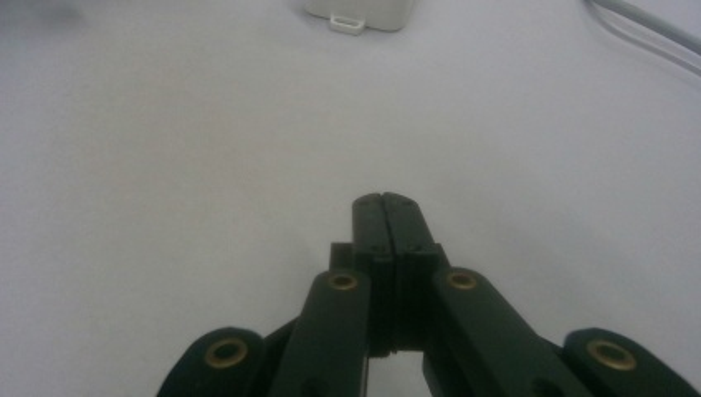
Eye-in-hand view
**Question:** Please compute the straight-line distance between pixel (x=683, y=148) and pixel (x=620, y=176). (Unit: mm) Number only.
**Answer:** 47

**Question:** How far is pixel (x=683, y=148) beyond pixel (x=195, y=257) as seen from the camera? (Unit: mm) Number only.
**Answer:** 42

**Question:** How far does pixel (x=267, y=105) lie from the point of view of this shot? (Unit: mm) Number only.
**Answer:** 198

**Question:** Pixel (x=620, y=176) and pixel (x=500, y=83): which is further from the camera?
**Answer:** pixel (x=500, y=83)

**Question:** Between pixel (x=195, y=257) and pixel (x=267, y=105), how far is it? (Unit: mm) Number only.
**Answer:** 91

